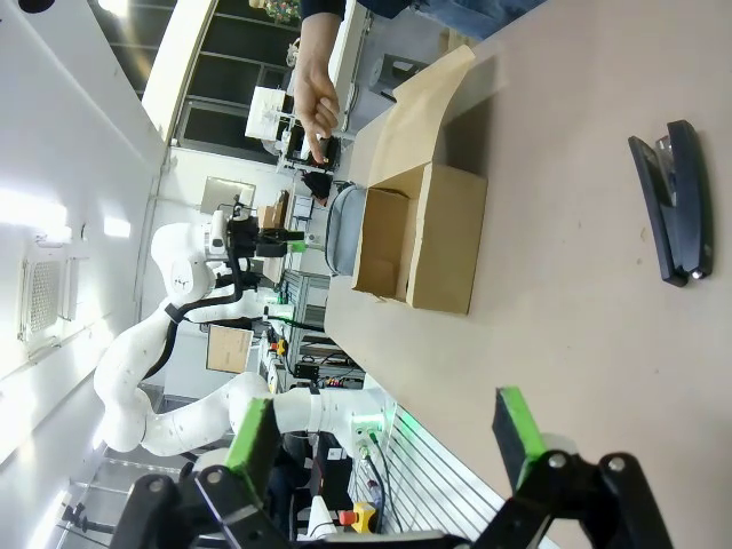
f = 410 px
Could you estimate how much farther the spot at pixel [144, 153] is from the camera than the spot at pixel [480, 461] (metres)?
4.06 m
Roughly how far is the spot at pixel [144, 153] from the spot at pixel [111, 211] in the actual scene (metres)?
1.18 m
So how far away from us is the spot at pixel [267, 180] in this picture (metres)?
5.90 m
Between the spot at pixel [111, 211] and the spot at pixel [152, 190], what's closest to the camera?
the spot at pixel [111, 211]
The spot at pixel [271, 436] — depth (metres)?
0.12 m
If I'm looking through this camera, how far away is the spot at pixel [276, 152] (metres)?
5.36 m
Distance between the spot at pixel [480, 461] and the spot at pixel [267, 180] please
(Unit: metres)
5.95 m
